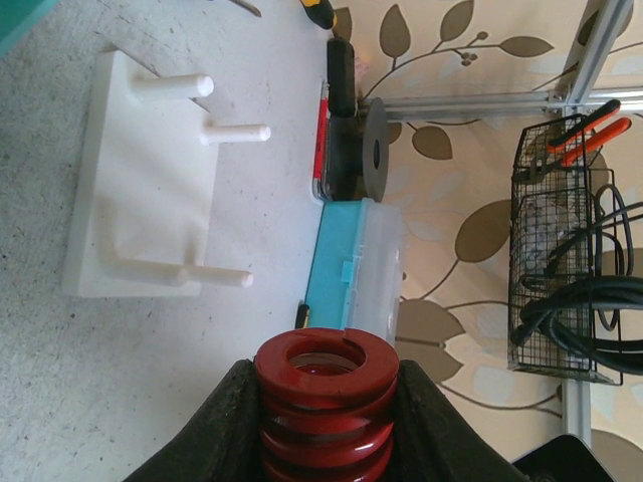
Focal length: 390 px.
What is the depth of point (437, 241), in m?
0.751
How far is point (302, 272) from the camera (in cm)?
59.9
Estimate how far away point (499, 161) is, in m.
0.761
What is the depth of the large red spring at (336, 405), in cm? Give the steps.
Actual span ≈ 2.6 cm
Edge pixels: (263, 405), (389, 405)
Span in the image = 389 − 263 = 126 px
Depth = focal length × actual span ÷ span in the image = 390 × 2.6 ÷ 126 = 8.0 cm
